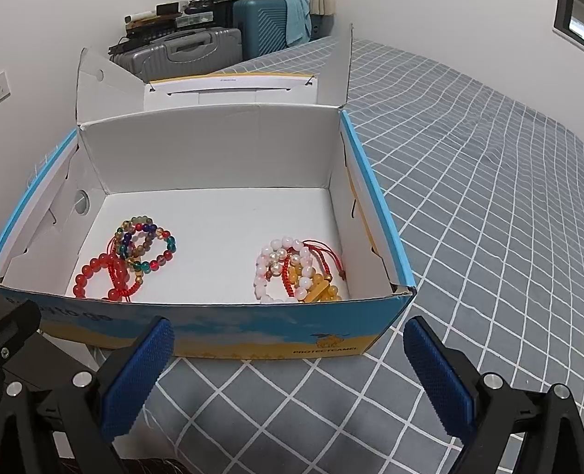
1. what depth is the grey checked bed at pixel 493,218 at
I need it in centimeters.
About 38.0 cm.
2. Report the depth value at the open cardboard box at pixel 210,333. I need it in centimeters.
About 17.5 cm.
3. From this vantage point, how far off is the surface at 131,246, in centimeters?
About 28.6 cm.
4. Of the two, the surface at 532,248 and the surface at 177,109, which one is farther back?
The surface at 532,248.
